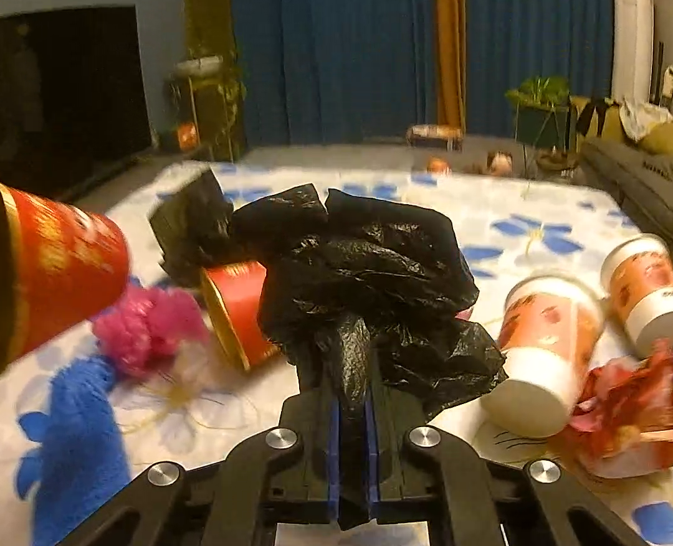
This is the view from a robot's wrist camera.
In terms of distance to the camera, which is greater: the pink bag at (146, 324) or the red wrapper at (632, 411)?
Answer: The pink bag
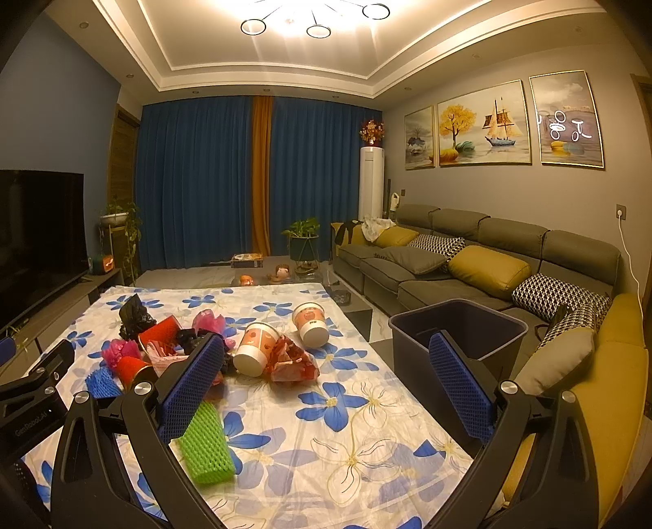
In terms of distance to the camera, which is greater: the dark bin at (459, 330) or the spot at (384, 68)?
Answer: The spot at (384, 68)
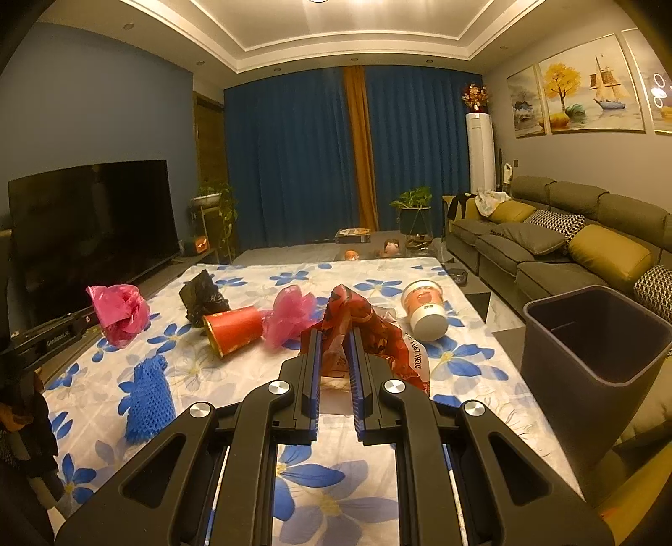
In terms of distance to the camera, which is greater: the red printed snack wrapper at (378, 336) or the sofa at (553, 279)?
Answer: The sofa
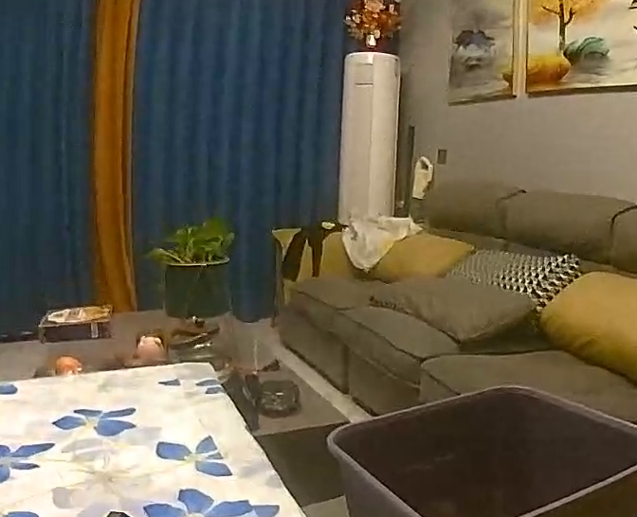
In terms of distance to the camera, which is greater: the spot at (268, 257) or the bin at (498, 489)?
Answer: The spot at (268, 257)
